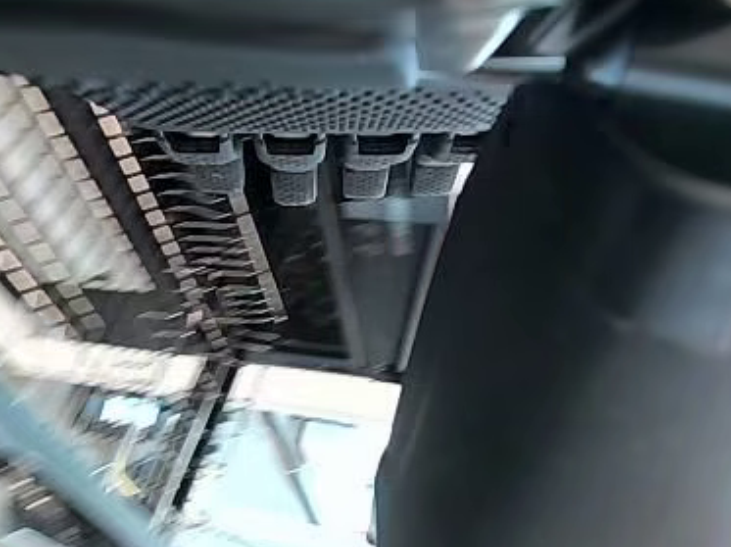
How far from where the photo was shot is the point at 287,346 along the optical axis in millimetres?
719

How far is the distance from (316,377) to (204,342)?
5.89 inches

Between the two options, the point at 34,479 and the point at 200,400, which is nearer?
the point at 34,479

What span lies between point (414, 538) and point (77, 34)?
0.205 feet

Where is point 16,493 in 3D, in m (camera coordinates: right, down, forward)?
(-0.137, 0.086, 0.218)

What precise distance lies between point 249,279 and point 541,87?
609 mm

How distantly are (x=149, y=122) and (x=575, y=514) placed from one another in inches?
2.93

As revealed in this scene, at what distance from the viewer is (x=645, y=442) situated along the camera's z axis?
2.02 inches

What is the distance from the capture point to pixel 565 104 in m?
0.05

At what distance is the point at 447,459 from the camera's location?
63 mm

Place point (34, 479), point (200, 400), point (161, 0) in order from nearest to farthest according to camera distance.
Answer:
1. point (161, 0)
2. point (34, 479)
3. point (200, 400)

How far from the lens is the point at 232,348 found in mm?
691

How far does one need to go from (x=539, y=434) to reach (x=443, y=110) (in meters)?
0.04

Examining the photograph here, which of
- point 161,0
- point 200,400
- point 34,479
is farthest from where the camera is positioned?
point 200,400

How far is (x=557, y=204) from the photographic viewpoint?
5.2cm

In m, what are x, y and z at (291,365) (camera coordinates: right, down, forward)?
(-0.094, 0.118, 0.734)

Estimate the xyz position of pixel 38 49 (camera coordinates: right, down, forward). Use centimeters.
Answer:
(-3.0, -2.1, 5.3)

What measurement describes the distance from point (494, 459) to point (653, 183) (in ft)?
0.10

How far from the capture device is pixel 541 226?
5.4cm

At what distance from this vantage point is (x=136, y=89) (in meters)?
0.06

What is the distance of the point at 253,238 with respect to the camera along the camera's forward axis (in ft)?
1.98

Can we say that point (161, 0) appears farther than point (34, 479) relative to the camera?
No

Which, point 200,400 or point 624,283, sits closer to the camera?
point 624,283
